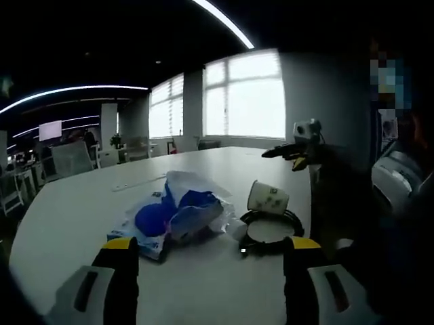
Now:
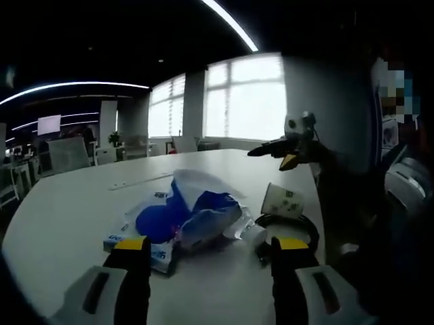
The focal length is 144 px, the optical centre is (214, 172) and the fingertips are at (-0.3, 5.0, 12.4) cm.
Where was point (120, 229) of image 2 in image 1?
[121, 225]
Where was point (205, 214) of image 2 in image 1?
[188, 210]
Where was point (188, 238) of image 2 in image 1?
[177, 231]
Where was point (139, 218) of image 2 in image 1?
[138, 215]
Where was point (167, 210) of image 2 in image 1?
[161, 207]
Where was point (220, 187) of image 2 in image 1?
[204, 187]
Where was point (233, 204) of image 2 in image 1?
[214, 201]
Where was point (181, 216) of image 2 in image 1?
[171, 212]
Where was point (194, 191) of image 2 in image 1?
[180, 191]
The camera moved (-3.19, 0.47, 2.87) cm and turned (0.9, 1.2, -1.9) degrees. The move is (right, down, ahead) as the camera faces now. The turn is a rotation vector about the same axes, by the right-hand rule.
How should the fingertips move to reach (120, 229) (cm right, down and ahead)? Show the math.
In image 1: (121, 225)
Lens distortion: too large to triangulate
Depth by eye: about 18.3 cm
Right of the camera: about -15.4 cm
Down from the camera: about 9.4 cm
From the fingertips = (right, down, depth) - fingertips = (-15.4, 9.4, 18.3) - (-0.3, 5.0, 12.4) = (-15.1, 4.4, 5.9) cm
If I closed now, would that point be between the fingertips? no
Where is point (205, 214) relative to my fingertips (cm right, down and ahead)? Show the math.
In image 1: (188, 210)
Lens distortion: too large to triangulate
Depth by eye: about 17.1 cm
Right of the camera = (x - centre x) * depth / focal length = (205 - 214) * 17.1 / 144 = -1.1 cm
Down from the camera = (y - centre y) * depth / focal length = (214 - 172) * 17.1 / 144 = 5.0 cm
From the fingertips = (right, down, depth) - fingertips = (-1.1, 5.0, 17.1) - (-0.3, 5.0, 12.4) = (-0.8, 0.0, 4.7) cm
If I closed now, would that point be between the fingertips? no
